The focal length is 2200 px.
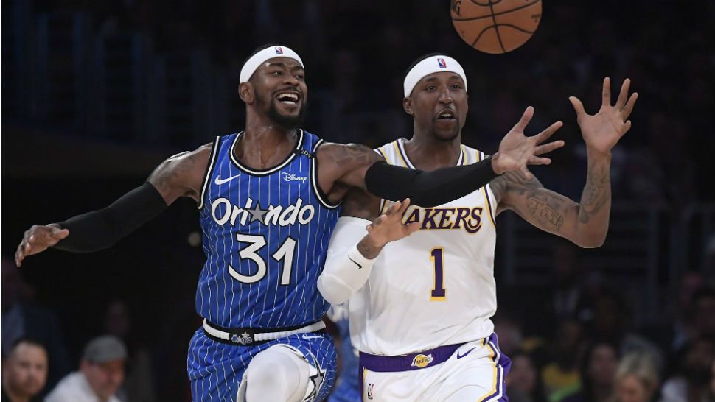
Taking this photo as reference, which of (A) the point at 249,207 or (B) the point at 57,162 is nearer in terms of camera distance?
(A) the point at 249,207

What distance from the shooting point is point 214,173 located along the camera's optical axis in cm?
1088

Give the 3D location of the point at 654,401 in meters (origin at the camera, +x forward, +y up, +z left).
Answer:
(16.11, -1.47, -2.18)

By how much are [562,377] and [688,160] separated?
506 cm

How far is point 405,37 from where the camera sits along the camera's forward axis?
87.1ft

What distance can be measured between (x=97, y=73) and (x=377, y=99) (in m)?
3.66

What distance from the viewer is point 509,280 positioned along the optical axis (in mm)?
21750

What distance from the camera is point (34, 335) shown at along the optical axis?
18.8 metres

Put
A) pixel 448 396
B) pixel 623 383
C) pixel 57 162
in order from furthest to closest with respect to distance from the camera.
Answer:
pixel 57 162
pixel 623 383
pixel 448 396

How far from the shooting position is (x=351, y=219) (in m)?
10.9

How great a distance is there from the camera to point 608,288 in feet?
61.6

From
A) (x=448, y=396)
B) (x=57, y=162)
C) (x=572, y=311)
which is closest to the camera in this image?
(x=448, y=396)

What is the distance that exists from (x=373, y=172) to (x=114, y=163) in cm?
1288

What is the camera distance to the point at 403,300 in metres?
10.9

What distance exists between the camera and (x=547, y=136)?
9.74 meters

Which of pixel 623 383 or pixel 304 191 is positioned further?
pixel 623 383

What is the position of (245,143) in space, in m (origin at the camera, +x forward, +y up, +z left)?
(11.11, 0.29, 0.57)

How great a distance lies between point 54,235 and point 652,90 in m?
14.7

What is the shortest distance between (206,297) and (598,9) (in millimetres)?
17420

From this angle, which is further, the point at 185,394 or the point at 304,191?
the point at 185,394

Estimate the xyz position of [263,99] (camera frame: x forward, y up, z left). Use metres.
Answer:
(11.06, 0.51, 0.47)

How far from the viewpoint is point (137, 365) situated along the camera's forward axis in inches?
800

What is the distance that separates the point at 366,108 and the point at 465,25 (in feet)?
41.3
